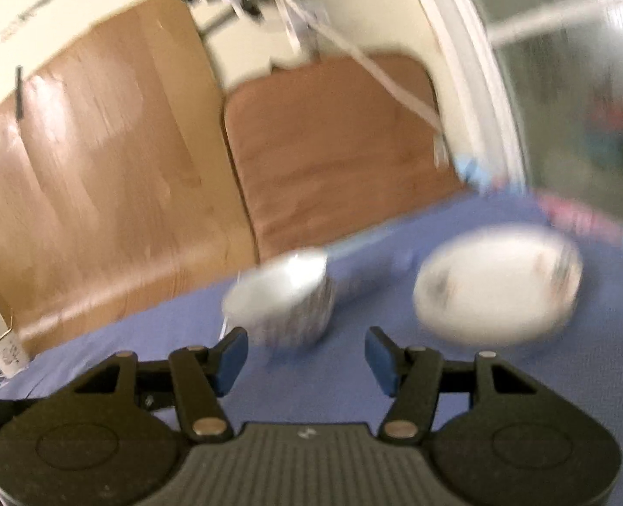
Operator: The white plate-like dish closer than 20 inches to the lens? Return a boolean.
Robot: True
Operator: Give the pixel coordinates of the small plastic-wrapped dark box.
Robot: Small plastic-wrapped dark box not visible.
